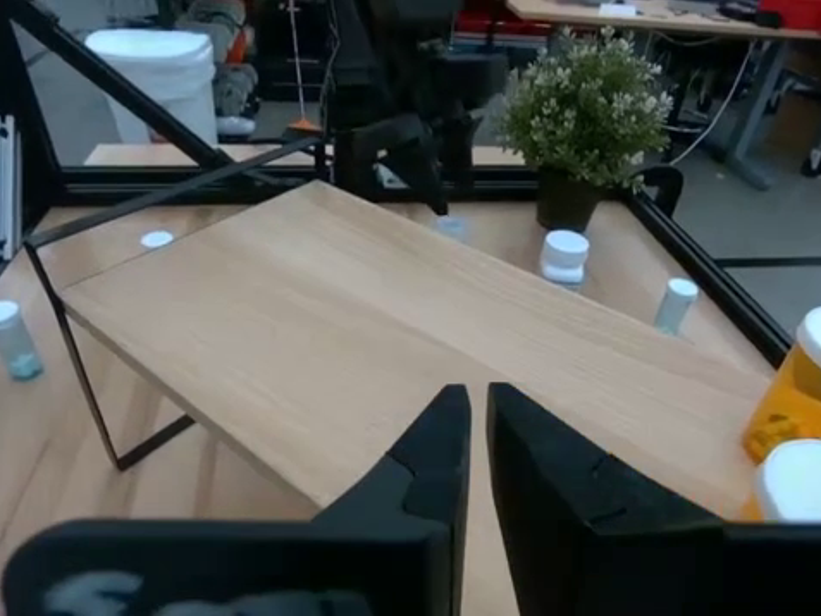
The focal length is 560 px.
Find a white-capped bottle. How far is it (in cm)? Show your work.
Position in the image: (563, 257)
Endpoints: (540, 255), (583, 262)
Size in the image = √((583 - 540)² + (262 - 255)²) = 44 px
Physical size ≈ 3.8 cm
Depth = focal length · physical size / size in the image = 560 · 3.8 / 44 = 48.4 cm
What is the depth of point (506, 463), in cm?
8.8
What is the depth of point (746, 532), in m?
0.03
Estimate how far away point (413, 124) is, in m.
0.46
